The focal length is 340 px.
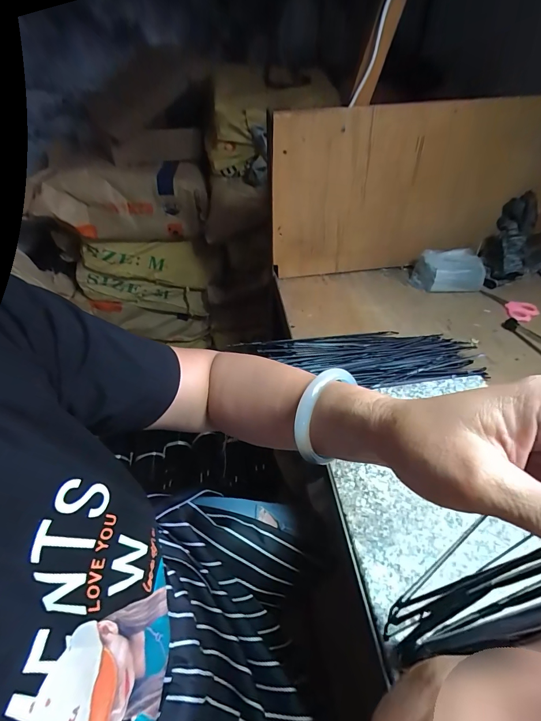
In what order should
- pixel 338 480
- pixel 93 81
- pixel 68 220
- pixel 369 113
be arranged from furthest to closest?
pixel 93 81
pixel 68 220
pixel 369 113
pixel 338 480

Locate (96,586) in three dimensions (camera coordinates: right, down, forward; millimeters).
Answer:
(-115, 149, 225)

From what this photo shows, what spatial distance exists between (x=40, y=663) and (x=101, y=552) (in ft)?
0.209

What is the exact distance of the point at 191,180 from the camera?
3.323ft

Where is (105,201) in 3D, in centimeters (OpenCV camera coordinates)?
(-49.1, -47.3, 101.3)

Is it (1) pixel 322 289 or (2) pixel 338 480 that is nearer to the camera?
(2) pixel 338 480

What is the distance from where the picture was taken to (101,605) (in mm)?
221

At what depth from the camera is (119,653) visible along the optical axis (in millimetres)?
217

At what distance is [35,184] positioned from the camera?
3.250 ft

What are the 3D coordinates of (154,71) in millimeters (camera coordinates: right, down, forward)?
(-420, -1052, 1238)

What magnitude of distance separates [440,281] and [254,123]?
2.281 ft

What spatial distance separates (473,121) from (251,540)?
72.2 cm

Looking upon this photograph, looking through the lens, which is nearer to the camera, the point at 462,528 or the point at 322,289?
the point at 462,528

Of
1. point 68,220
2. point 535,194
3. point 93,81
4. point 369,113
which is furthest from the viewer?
point 93,81

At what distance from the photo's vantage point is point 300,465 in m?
1.080

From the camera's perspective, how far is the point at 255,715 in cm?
38.9

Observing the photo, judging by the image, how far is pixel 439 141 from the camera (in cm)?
54.4

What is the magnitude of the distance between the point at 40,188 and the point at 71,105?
0.480 metres

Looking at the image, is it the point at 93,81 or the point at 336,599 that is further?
the point at 93,81

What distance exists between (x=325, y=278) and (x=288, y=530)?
51.2 centimetres

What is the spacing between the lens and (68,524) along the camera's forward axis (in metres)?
0.213

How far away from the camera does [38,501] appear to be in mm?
196

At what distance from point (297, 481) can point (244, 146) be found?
3.393ft
